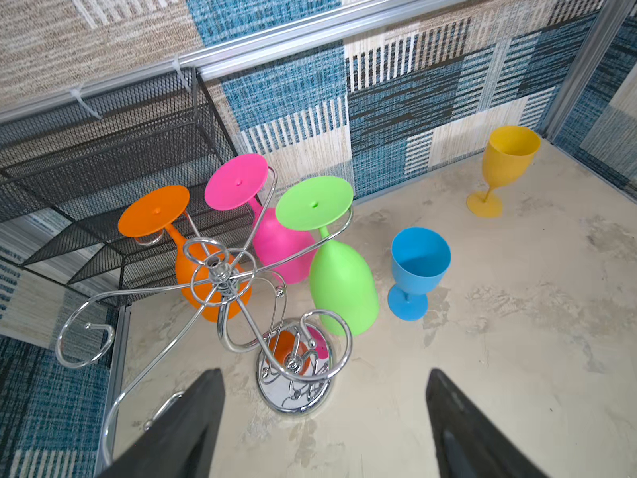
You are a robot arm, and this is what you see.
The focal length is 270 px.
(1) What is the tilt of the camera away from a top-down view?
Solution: 37°
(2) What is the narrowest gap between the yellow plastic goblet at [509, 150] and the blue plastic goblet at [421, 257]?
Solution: 202 mm
